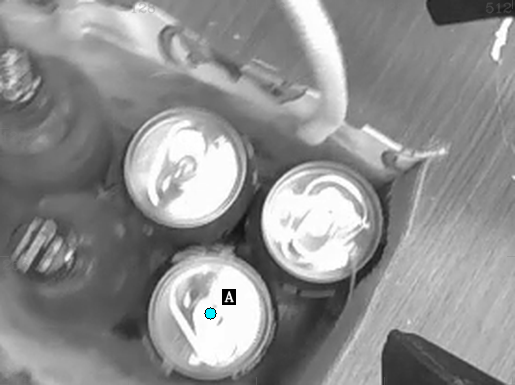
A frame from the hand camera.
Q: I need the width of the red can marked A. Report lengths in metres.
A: 0.059 metres
